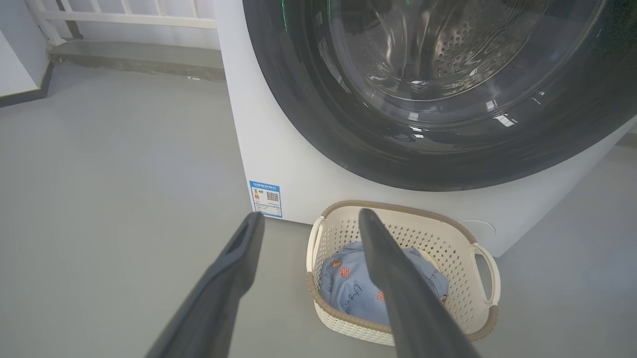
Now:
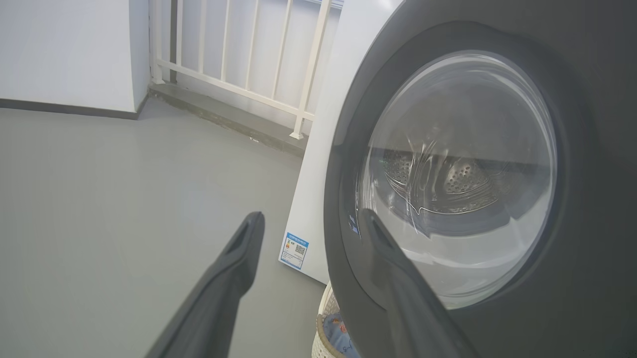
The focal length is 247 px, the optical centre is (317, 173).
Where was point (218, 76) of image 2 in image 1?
[121, 10]
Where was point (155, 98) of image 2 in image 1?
[61, 64]
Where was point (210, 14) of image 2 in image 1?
out of view
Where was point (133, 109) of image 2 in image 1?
[35, 85]
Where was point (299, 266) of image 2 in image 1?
[279, 214]
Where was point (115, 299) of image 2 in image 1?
[72, 318]
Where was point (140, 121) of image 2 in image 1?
[50, 97]
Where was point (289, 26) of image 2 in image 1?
out of view
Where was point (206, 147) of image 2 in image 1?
[140, 105]
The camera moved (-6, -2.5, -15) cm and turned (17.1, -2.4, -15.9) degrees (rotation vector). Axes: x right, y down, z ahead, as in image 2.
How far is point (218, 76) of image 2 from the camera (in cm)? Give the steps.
In image 1: (121, 10)
Lens distortion: too large to triangulate
Depth by eye ≈ 142.0 cm
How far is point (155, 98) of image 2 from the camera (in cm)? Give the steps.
In image 1: (61, 64)
Lens distortion: too large to triangulate
Depth by eye ≈ 154.5 cm
